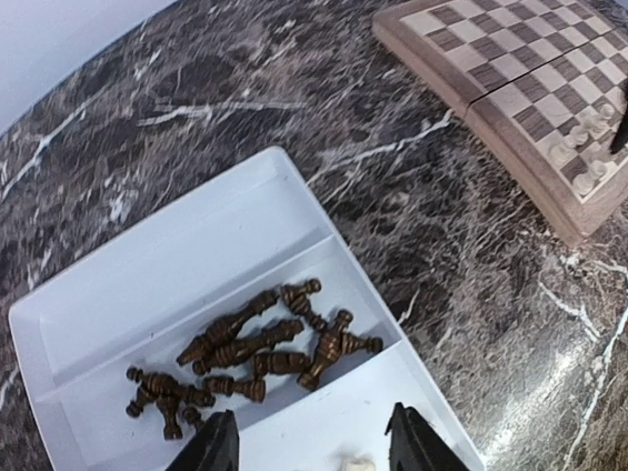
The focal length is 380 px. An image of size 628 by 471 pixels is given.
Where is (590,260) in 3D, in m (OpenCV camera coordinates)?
(0.225, 0.022, 0.254)

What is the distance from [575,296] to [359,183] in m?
0.195

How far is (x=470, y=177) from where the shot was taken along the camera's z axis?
29.0cm

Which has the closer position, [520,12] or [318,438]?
[318,438]

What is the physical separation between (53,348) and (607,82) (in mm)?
577

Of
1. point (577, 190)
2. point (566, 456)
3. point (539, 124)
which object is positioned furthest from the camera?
point (539, 124)

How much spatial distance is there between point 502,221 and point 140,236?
278 millimetres

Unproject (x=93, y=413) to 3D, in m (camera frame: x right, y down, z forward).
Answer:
(-0.171, 0.141, 0.242)

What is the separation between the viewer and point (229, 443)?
8.6cm

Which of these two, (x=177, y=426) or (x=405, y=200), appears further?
(x=405, y=200)

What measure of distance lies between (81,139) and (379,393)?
1.221 ft

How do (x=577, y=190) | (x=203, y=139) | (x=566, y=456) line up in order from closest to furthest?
(x=566, y=456), (x=577, y=190), (x=203, y=139)

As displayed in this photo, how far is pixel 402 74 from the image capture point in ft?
1.096

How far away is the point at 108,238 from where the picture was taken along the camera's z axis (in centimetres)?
29.8

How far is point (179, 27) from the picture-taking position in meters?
0.396

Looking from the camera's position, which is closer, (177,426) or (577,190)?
(177,426)

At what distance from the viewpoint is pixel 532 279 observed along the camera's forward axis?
10.03 inches

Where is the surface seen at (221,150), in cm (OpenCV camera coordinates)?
(-8.0, -7.3, 31.9)

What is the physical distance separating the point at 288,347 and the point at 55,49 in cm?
46.4

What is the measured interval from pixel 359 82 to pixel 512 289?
0.734 feet

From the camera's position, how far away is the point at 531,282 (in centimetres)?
25.4

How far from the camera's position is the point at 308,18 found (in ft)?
1.234

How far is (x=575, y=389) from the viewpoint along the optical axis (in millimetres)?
221
